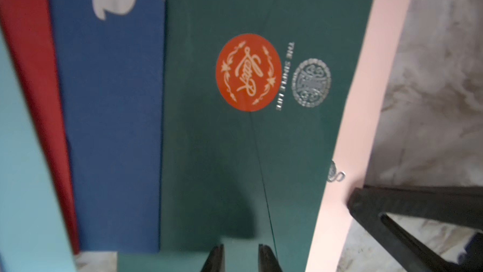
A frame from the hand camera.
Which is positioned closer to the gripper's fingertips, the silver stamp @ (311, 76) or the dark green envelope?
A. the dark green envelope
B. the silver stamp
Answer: A
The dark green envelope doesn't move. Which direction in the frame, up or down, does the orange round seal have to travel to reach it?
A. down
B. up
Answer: A
